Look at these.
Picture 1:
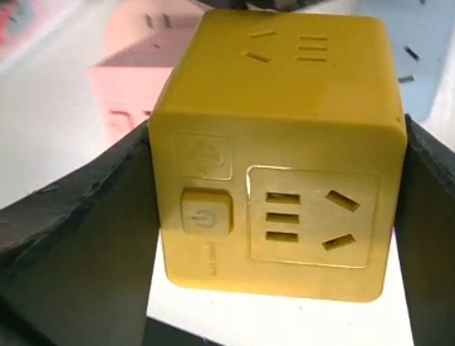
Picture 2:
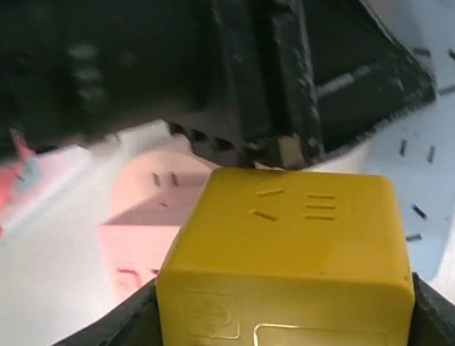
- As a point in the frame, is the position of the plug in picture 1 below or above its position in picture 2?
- above
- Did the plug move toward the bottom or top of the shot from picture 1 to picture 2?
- bottom
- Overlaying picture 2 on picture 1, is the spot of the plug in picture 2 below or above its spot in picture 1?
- below
